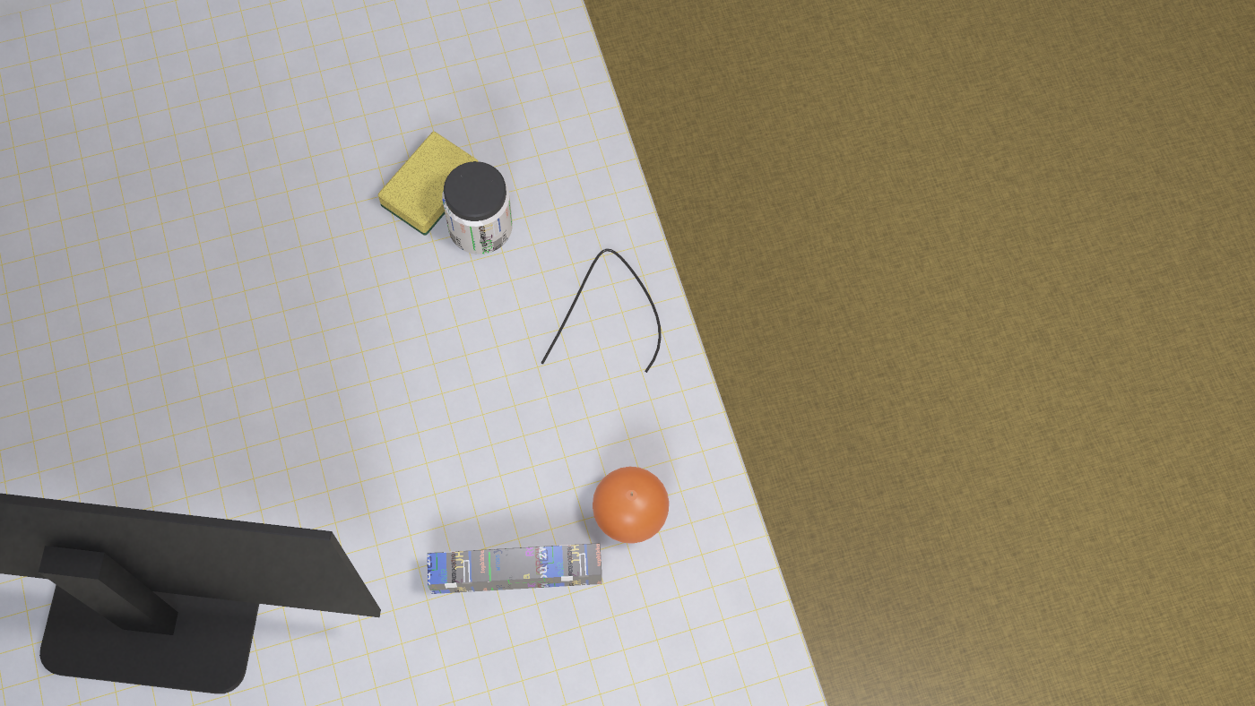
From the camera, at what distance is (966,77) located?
2.800m

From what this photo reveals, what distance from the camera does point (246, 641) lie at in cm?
165.3

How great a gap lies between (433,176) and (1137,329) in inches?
53.75

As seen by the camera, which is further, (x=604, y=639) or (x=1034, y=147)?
(x=1034, y=147)

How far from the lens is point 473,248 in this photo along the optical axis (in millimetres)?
1812

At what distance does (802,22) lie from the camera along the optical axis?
9.299ft

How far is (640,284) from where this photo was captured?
1819 millimetres

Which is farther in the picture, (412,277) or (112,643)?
(412,277)

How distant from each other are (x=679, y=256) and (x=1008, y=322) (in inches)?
22.51

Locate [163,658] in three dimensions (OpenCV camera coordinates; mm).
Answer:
(-493, 325, 1644)

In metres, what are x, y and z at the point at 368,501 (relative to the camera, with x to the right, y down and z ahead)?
(-0.288, 0.165, 1.721)

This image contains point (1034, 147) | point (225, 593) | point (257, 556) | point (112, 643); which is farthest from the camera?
point (1034, 147)

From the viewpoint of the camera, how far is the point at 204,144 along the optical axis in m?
1.876

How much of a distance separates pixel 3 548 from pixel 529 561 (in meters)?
0.523

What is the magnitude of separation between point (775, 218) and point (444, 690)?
1282 millimetres

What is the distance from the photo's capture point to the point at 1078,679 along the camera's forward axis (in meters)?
2.415

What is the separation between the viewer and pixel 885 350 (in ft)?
8.550
